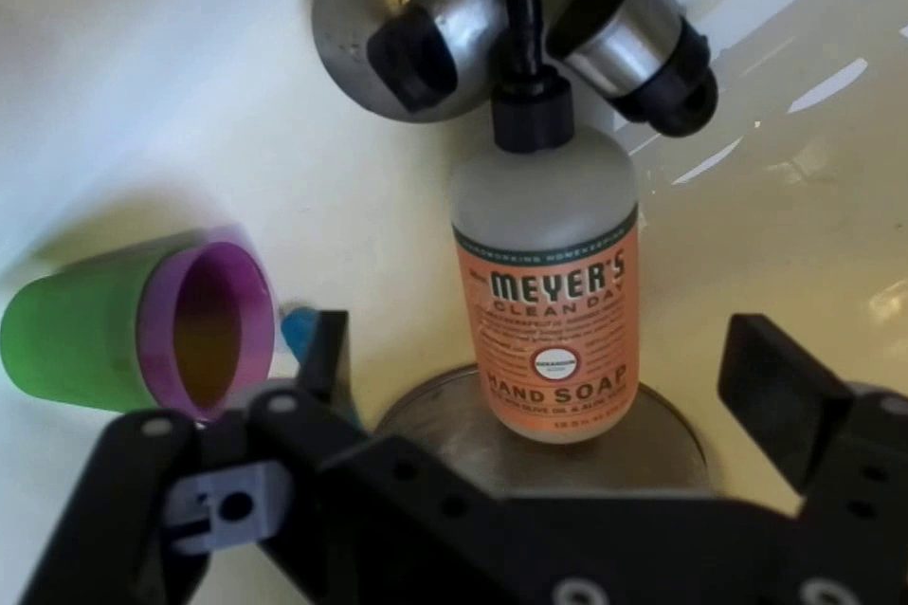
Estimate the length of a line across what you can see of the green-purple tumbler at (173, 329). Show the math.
Actual size ≈ 11.9 cm
Edge pixels: (5, 369), (274, 306)
Apparent size = √((274 − 5)² + (369 − 306)²) = 276 px
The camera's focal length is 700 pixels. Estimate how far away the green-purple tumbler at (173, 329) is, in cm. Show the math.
Depth = focal length × actual size ÷ apparent size = 700 × 11.9 ÷ 276 = 30.2 cm
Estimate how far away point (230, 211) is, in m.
0.302
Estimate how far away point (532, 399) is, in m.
0.263
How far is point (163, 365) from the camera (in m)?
0.265
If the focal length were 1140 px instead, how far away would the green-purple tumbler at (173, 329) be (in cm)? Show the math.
Depth = focal length × actual size ÷ apparent size = 1140 × 11.9 ÷ 276 = 49.2 cm
